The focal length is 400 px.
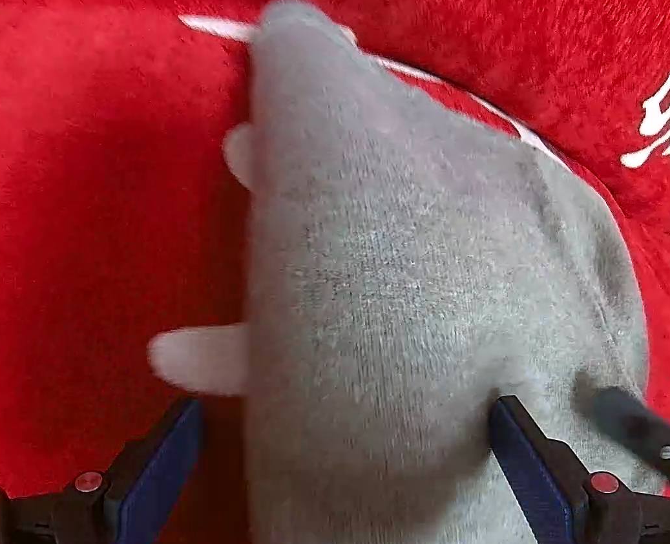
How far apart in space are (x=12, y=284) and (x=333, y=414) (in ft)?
0.371

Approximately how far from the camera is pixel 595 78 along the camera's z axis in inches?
8.31

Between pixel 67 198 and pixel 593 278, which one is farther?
pixel 593 278

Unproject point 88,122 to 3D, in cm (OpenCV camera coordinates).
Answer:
(-10.4, -6.4, 13.6)

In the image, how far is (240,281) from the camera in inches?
5.49

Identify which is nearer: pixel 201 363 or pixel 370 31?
pixel 201 363

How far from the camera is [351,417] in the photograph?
0.317 feet

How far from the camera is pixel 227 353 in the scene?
128 millimetres

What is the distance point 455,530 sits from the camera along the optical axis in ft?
0.309

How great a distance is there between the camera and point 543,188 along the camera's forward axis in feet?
0.606

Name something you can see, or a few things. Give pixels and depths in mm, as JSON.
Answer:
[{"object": "grey garment", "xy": [408, 302], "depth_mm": 112}, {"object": "red blanket", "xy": [52, 205], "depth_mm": 118}]

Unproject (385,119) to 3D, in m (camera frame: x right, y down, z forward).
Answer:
(0.019, -0.058, 0.143)

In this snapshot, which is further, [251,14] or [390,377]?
[251,14]

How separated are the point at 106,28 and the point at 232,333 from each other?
174mm

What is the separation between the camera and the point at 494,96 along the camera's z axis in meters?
0.259

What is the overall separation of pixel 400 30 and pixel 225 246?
165 millimetres

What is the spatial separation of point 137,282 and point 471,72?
0.236 meters

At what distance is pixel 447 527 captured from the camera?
0.306 ft
